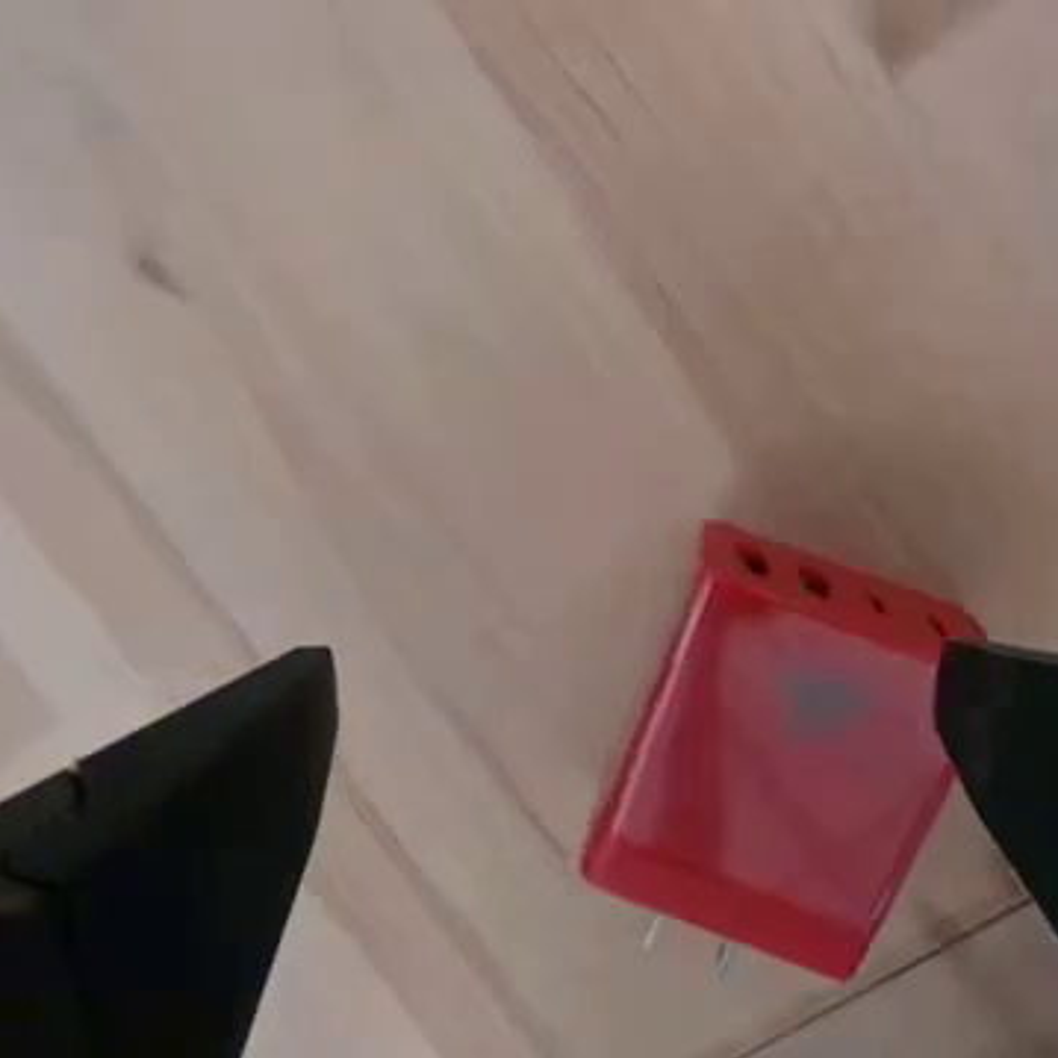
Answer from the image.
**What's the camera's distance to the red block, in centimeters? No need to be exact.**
approx. 14 cm

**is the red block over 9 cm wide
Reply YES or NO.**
NO

